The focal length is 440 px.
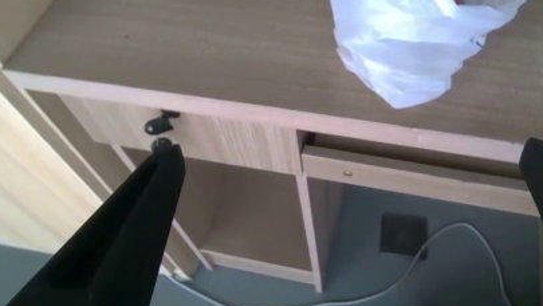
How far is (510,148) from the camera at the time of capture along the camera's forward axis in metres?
0.371

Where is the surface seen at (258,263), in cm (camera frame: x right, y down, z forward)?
(-2.9, 24.6, 97.0)

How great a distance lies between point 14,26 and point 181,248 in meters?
0.589

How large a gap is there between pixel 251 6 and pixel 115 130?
9.08 inches

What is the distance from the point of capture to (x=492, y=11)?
33.8 centimetres

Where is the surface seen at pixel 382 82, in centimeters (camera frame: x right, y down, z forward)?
(9.4, -5.9, 36.8)

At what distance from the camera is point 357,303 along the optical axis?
98.8cm

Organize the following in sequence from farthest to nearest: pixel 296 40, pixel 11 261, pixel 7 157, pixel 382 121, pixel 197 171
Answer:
1. pixel 11 261
2. pixel 197 171
3. pixel 7 157
4. pixel 296 40
5. pixel 382 121

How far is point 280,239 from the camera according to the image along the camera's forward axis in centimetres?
97.9

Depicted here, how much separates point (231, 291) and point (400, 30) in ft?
2.808

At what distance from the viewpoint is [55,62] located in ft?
1.579

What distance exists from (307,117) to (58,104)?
0.339 m

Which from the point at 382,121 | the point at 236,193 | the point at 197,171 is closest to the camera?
the point at 382,121

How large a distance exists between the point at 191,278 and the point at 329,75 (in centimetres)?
77.9

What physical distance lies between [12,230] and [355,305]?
0.785 meters

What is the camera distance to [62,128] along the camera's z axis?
0.592m

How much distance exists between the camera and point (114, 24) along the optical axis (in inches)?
19.76

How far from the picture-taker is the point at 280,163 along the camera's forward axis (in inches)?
21.07

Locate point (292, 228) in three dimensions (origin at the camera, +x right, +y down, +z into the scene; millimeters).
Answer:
(49, 173, 992)

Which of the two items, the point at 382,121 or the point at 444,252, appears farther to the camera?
the point at 444,252

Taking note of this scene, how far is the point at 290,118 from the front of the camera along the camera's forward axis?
1.380 ft

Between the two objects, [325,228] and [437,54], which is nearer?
[437,54]
